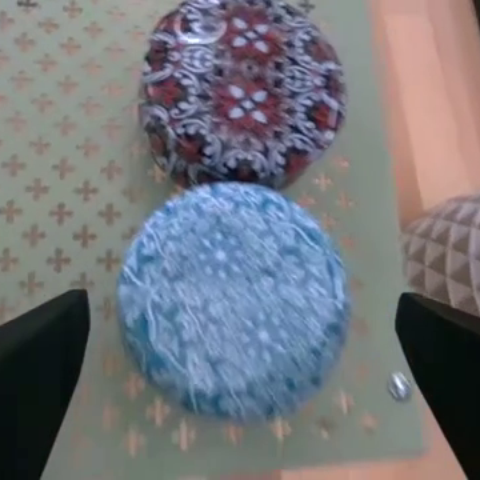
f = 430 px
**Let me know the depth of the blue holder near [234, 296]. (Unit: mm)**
110

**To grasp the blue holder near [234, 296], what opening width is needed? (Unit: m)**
0.060

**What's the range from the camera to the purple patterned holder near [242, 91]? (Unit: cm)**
12.4

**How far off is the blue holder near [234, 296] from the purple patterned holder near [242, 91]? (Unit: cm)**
5.9

